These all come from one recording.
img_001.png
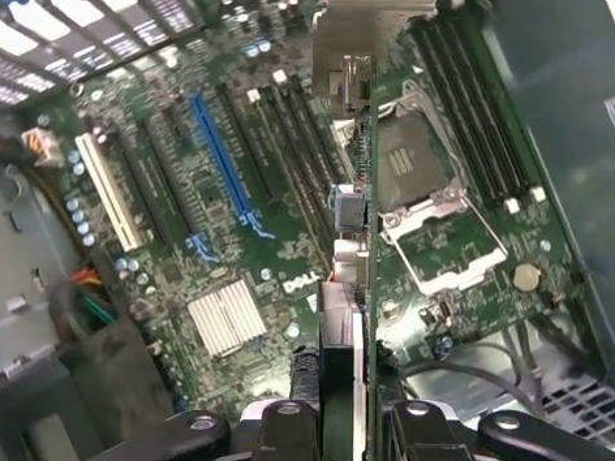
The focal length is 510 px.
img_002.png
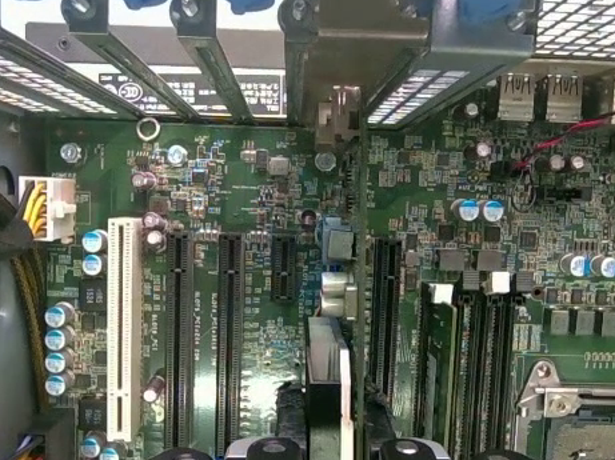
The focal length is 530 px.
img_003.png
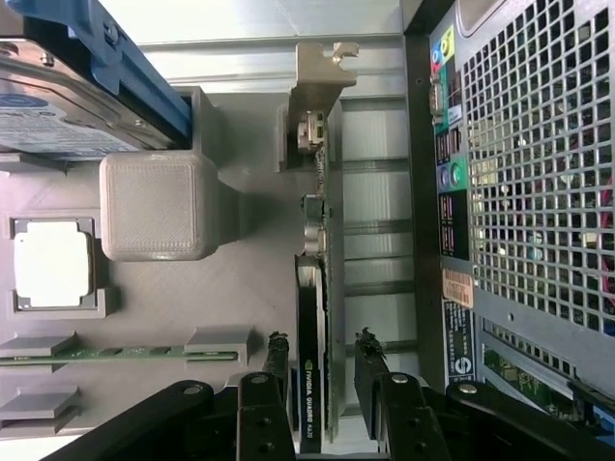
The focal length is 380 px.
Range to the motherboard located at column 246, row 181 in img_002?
Roughly 207 millimeters.

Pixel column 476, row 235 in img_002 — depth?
Somewhere near 211 millimeters.

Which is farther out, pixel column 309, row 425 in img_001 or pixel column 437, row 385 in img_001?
The farther one is pixel column 437, row 385 in img_001.

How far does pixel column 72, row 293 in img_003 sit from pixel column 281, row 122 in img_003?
About 156 millimeters apart.

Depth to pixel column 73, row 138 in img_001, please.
That's 366 millimeters.

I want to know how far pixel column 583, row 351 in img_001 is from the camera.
Somewhere near 388 millimeters.

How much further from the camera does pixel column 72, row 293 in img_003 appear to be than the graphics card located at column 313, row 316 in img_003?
55 millimeters.

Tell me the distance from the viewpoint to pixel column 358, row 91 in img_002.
Somewhere near 146 millimeters.

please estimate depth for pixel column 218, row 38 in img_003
Approximately 240 millimeters.

